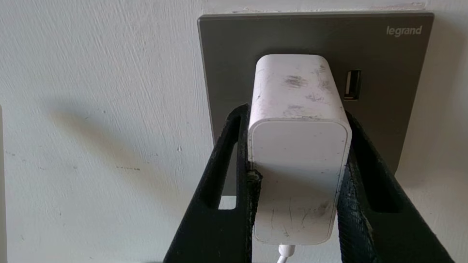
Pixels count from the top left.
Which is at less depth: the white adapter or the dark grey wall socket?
white adapter
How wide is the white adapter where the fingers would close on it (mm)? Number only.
27
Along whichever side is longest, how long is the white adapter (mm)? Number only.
66
